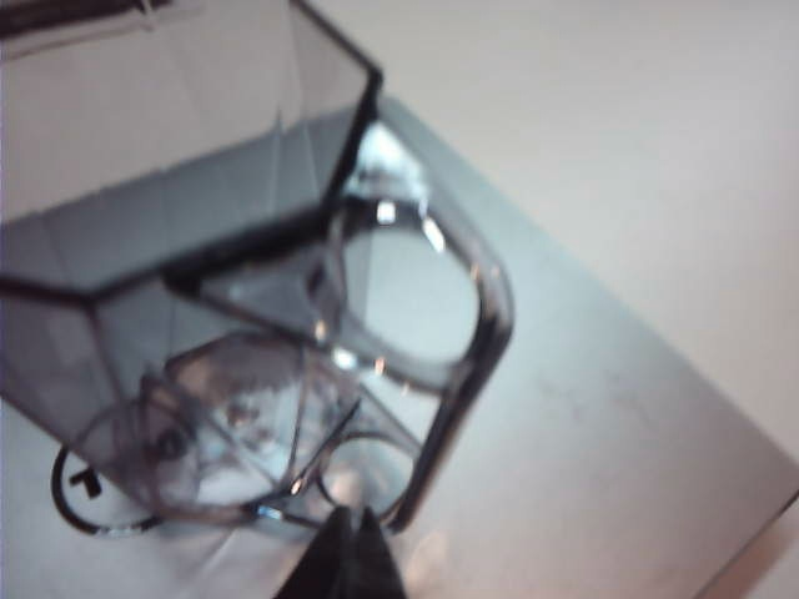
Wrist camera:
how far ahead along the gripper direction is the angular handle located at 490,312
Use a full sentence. Along the gripper's pointing direction, the angular handle located at 490,312 lies ahead of the fingertips by 4.2 inches.
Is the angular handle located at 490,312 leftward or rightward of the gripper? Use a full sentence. The angular handle located at 490,312 lies to the gripper's right.
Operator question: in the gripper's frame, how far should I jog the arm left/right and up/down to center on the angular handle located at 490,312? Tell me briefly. You'd move 1.4 inches to the right and 0.8 inches down.
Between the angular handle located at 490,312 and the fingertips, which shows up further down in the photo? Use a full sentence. The fingertips are further down in the photo.
